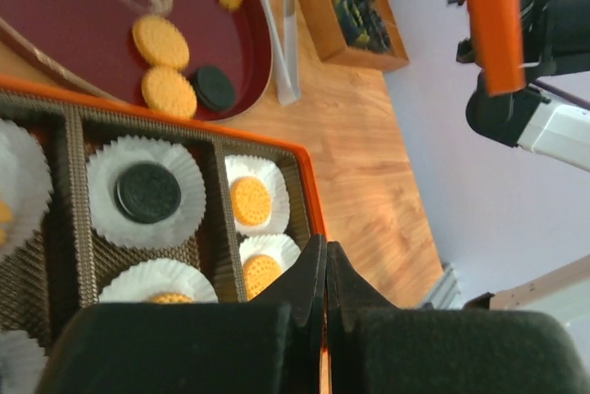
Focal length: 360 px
(1) To find the tan cookie @ (167, 89) in a copy of this photo rotated 180 degrees, should you look on the left or right?
Solution: Right
(2) If an object at the centre and the golden cookie @ (160, 40) were listed from right to left, would the golden cookie @ (160, 40) be listed after or before the centre object?
Solution: After
